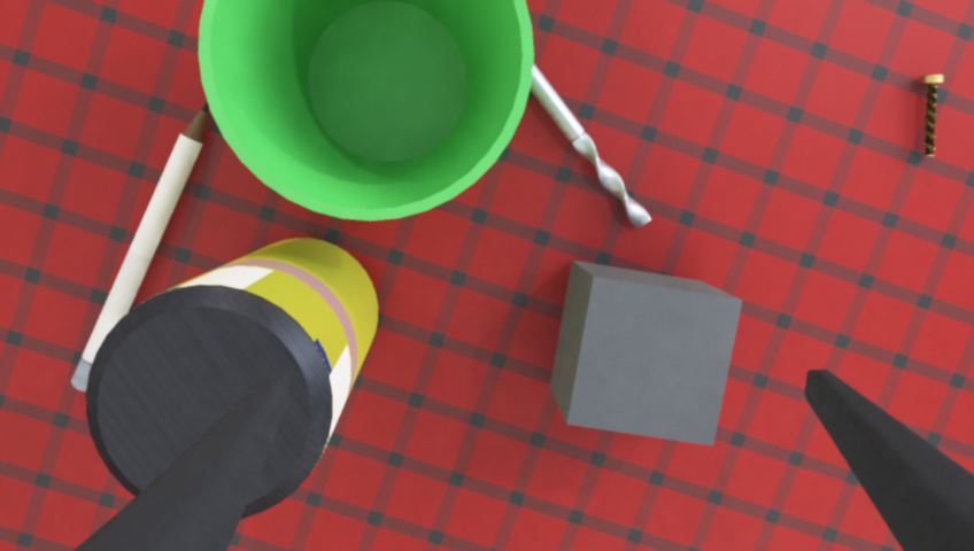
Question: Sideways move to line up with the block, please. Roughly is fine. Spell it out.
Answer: four centimetres to the right

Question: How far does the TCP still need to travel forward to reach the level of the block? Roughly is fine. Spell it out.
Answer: ten centimetres

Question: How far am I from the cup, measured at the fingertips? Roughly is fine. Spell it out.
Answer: seventeen centimetres

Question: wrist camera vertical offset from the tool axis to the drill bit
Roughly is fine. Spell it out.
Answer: one centimetre up

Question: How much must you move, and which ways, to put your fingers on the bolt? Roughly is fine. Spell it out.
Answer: fifteen centimetres to the right, then two centimetres up, then sixteen centimetres forward

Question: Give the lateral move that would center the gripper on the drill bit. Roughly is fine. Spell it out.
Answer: two centimetres to the right

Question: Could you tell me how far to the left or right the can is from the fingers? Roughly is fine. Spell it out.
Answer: seven centimetres to the left

